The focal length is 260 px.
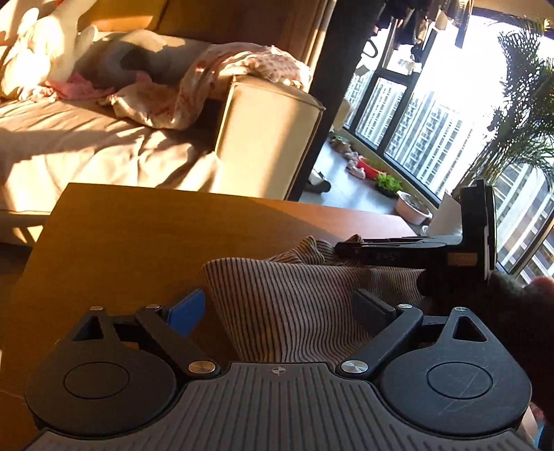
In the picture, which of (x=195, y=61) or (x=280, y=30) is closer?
(x=195, y=61)

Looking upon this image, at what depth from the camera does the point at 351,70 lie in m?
1.05

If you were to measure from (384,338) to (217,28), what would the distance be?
136.5 centimetres

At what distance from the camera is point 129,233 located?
0.781 ft

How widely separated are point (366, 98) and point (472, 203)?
3.45 metres

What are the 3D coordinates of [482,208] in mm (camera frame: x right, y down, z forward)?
(191, -19, 185)

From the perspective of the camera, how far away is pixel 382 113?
9.069 feet

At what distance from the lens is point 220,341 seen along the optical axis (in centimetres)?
18.6

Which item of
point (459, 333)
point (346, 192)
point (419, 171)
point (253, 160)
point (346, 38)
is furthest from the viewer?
point (419, 171)

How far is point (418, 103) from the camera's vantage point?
2250mm

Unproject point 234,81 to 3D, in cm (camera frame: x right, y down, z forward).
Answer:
(-9.9, -33.8, 51.9)

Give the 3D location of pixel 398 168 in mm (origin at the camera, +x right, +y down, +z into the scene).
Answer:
(1288, -651, 2492)

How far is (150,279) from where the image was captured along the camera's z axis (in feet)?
0.68

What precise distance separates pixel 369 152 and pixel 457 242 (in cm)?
294.6

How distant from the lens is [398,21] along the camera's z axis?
67.90 inches

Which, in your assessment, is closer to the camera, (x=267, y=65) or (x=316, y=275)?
(x=316, y=275)

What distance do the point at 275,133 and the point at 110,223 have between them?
1.562 feet

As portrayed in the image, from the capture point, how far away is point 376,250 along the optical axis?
0.24m

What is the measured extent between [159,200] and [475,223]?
34.9 cm

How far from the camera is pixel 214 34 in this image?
95.8 centimetres

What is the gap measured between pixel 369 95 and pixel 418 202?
5.689ft

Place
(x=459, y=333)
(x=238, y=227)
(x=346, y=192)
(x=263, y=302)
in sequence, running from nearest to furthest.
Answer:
(x=459, y=333) < (x=263, y=302) < (x=238, y=227) < (x=346, y=192)

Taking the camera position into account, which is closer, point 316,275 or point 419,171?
point 316,275
